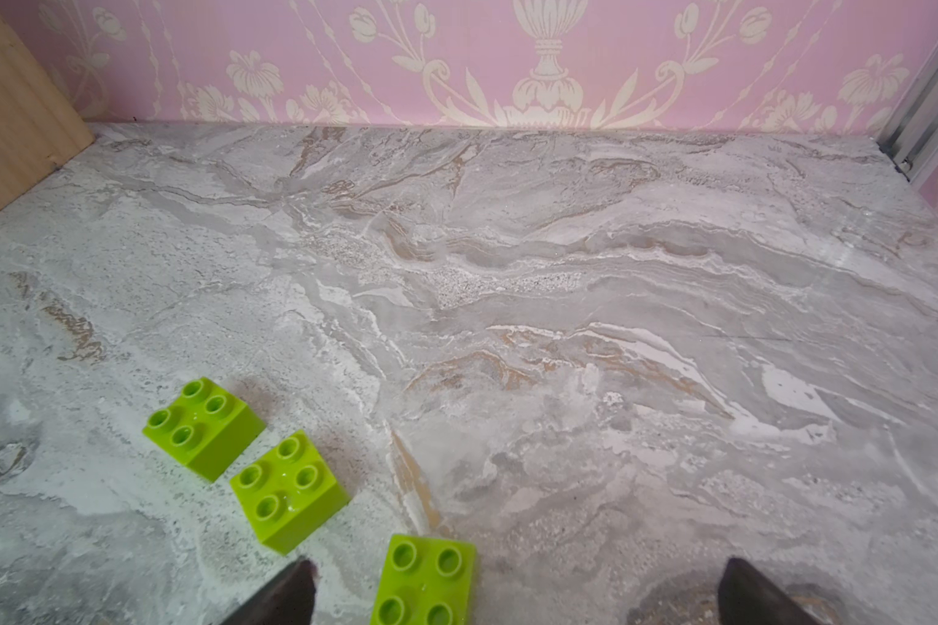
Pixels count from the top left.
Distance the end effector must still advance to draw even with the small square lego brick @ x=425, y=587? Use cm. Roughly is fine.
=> 3 cm
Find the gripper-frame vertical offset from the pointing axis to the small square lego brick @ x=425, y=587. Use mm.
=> Down 43 mm
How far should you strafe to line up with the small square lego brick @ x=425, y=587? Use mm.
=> Left 30 mm
